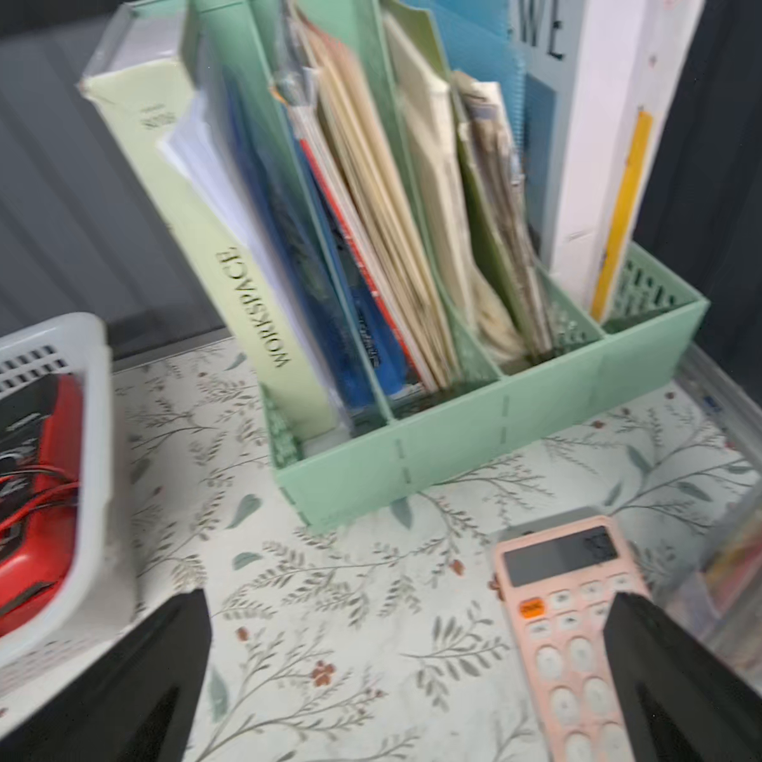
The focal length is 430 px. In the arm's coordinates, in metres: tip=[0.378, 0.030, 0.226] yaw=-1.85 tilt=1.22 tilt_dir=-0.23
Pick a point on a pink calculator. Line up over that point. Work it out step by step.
Pink calculator: at (563, 567)
Spot straight below the gripper: (466, 735)
Error right in the picture ~ 0.074 m
Error up in the picture ~ 0.084 m
Picture right, in the arm's axes = (cos(yaw), sin(yaw)) = (cos(-1.85), sin(-1.85)) = (-0.276, -0.961)
Picture up, in the arm's axes = (-sin(yaw), cos(yaw)) = (0.961, -0.276)
Move = error right * picture right + error up * picture up = 0.074 * (-0.276, -0.961) + 0.084 * (0.961, -0.276) = (0.060, -0.094) m
Target = tip + move = (0.378, 0.030) + (0.060, -0.094) = (0.438, -0.064) m
Length of the move = sqrt(0.060**2 + (-0.094)**2) = 0.112 m
Lined up before the move (within 0.02 m)? 0.112 >= 0.02, so no
